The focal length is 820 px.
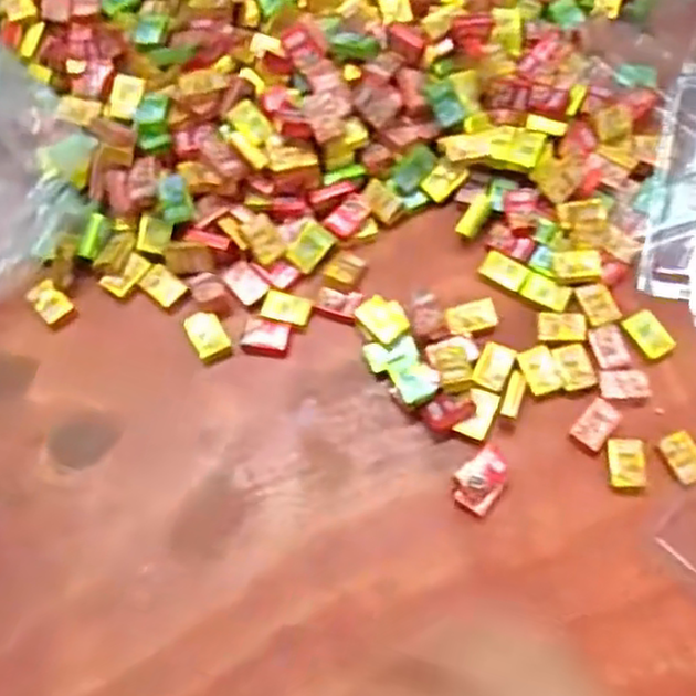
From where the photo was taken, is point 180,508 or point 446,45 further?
point 446,45

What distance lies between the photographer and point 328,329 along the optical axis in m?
0.448

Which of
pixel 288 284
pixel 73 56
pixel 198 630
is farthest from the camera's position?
pixel 73 56

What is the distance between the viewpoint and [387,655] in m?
0.383

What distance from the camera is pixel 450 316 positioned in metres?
0.440

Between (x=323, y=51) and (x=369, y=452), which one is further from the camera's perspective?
(x=323, y=51)

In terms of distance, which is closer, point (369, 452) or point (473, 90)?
point (369, 452)

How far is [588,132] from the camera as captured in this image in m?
0.473

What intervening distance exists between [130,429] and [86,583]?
0.256 feet

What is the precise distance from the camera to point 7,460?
43.1 centimetres

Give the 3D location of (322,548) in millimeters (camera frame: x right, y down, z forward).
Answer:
(-12, 97, 404)

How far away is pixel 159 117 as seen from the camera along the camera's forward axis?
0.475m

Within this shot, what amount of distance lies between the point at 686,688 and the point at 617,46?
374 millimetres

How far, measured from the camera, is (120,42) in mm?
516

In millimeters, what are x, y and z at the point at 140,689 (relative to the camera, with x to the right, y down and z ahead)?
(-92, 154, 384)

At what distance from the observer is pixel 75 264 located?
470mm

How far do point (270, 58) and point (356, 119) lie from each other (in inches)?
2.52

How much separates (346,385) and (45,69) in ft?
0.900

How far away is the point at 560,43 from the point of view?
49.9 centimetres

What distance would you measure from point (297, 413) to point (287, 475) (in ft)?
0.108

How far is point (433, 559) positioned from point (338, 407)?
9.2cm

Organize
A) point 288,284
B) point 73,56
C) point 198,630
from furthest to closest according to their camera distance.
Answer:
1. point 73,56
2. point 288,284
3. point 198,630

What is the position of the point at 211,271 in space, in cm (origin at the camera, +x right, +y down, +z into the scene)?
(-7.5, -4.3, 46.8)
